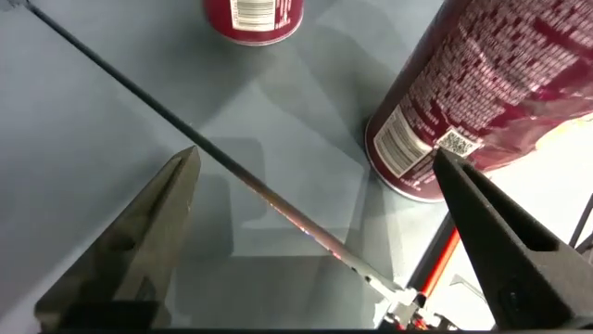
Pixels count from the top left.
Question: Find the distance between pixel x=300, y=220 and the camera. Roughly is fine.
Answer: Approx. 16 centimetres.

Question: Which is further into the scene, pixel x=22, y=151 or pixel x=177, y=166?
Answer: Pixel x=22, y=151.

Question: how far pixel x=424, y=191 from pixel x=22, y=151
Roughly is fine.
Answer: Approx. 21 centimetres.

Question: What's the length of the vector from pixel x=239, y=308 to pixel x=300, y=220? Roughly is fine.
Answer: Approx. 5 centimetres.

Question: Could you figure out which of pixel x=356, y=70 and pixel x=424, y=191 is farther away?
Answer: Pixel x=356, y=70.

Question: Tell me the distance between the camera and pixel x=239, y=308. Roughly is fine.
Answer: Approx. 14 centimetres.

Question: what depth is pixel x=217, y=38 at
Roughly is fine.
Answer: Approx. 20 centimetres.

